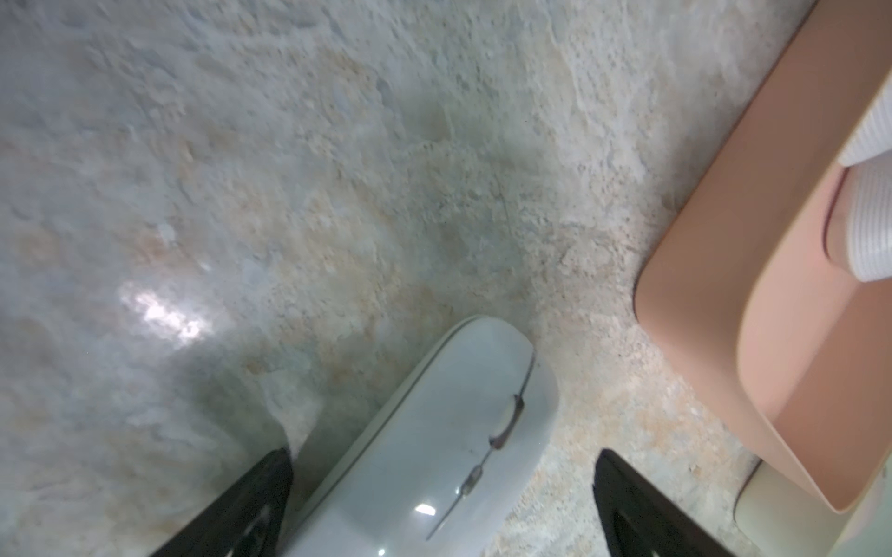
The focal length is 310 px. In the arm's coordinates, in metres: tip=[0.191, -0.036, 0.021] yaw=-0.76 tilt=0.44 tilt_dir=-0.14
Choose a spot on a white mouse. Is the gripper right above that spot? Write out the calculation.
White mouse: at (423, 488)
Where the gripper would land: (440, 460)
Error right in the picture ≈ -0.008 m
Error up in the picture ≈ -0.001 m
Picture right, in the arm's axes = (cos(yaw), sin(yaw)) = (cos(-0.76), sin(-0.76)) = (0.725, -0.689)
Picture up, in the arm's axes = (-sin(yaw), cos(yaw)) = (0.689, 0.725)
Move = error right * picture right + error up * picture up = -0.008 * (0.725, -0.689) + (-0.001) * (0.689, 0.725) = (-0.006, 0.005) m
Target = tip + move = (0.191, -0.036) + (-0.006, 0.005) = (0.185, -0.031) m
Length of the move = sqrt((-0.006)^2 + 0.005^2) = 0.008 m
Lined up (within 0.02 m)? 0.008 < 0.02, so yes
